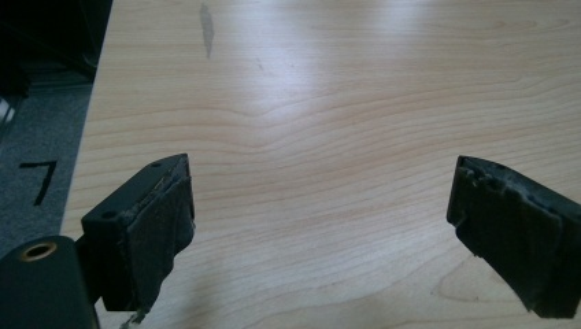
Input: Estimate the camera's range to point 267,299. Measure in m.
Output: Seen from the camera, point 267,299 lies at a depth of 0.112 meters.
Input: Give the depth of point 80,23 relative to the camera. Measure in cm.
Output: The depth of point 80,23 is 104.4 centimeters.
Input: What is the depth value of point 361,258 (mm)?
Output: Point 361,258 sits 126 millimeters from the camera.
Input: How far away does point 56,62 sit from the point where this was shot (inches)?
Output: Point 56,62 has a depth from the camera of 41.1 inches.
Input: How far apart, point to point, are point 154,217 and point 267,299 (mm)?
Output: The distance separating point 154,217 and point 267,299 is roughly 61 millimeters.
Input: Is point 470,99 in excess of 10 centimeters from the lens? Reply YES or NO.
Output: YES
